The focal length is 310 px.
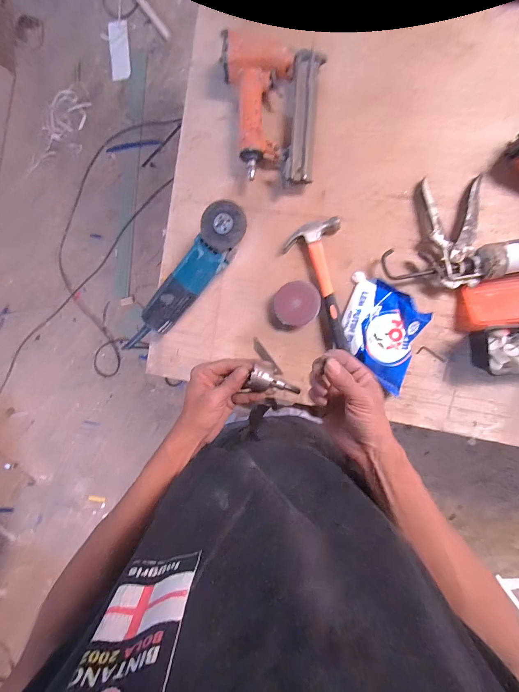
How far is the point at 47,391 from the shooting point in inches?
57.52

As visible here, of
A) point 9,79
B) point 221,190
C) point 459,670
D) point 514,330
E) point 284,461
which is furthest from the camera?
point 9,79

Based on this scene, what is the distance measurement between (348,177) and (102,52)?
4.700ft

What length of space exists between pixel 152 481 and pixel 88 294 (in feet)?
4.190

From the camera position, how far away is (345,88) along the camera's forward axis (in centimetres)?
52.2

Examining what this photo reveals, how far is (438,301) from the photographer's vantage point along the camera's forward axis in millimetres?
542

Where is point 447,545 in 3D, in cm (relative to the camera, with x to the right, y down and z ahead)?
(20.9, 22.1, 34.2)

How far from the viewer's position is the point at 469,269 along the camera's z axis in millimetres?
499

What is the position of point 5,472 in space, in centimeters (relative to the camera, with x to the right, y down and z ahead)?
(-123.5, 61.3, 149.7)

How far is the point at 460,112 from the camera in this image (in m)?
0.513

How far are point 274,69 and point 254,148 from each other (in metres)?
0.135

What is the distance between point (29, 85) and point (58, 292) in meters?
0.850

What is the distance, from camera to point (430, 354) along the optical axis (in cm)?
54.6

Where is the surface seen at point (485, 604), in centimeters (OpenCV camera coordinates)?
(23.5, 26.9, 32.1)

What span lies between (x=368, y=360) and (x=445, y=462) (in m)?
1.024

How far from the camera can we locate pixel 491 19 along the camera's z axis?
507 mm

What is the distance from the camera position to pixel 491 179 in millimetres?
507

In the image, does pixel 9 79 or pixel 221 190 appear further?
pixel 9 79

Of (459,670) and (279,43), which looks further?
(279,43)

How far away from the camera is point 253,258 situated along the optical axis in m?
0.574

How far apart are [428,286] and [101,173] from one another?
143.3cm

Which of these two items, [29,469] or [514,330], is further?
[29,469]

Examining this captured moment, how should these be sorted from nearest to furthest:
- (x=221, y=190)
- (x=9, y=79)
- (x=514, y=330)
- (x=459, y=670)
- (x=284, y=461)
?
1. (x=459, y=670)
2. (x=284, y=461)
3. (x=514, y=330)
4. (x=221, y=190)
5. (x=9, y=79)
